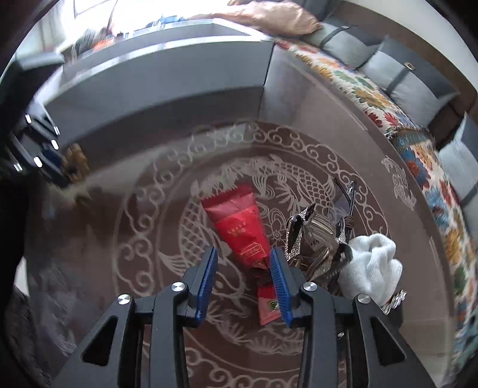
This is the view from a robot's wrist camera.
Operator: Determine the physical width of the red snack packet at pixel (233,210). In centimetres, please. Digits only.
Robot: 3.2
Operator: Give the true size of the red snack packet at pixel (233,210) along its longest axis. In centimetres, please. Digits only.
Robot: 6.1
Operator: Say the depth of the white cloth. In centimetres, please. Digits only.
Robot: 11.5
